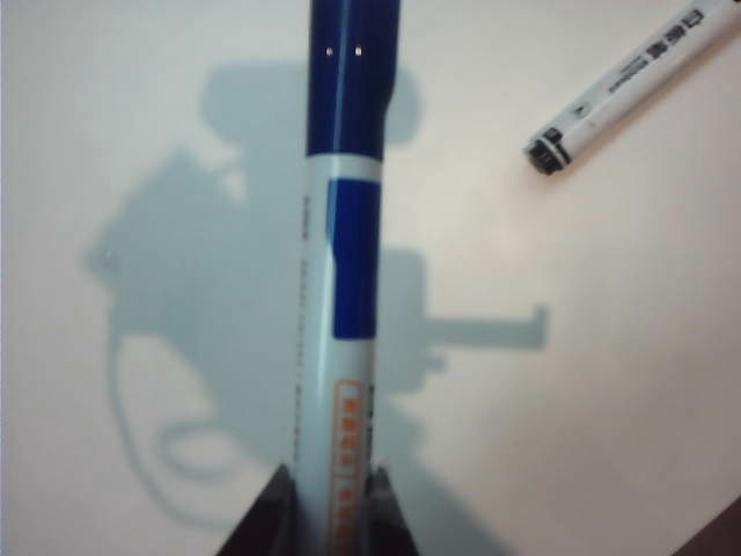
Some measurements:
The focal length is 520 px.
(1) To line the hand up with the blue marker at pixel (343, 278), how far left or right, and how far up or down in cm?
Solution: Needs 0.3 centimeters to the right and 3.9 centimeters up to point at the blue marker at pixel (343, 278).
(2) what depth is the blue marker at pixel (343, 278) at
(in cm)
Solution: Estimated at 8.2 centimeters.
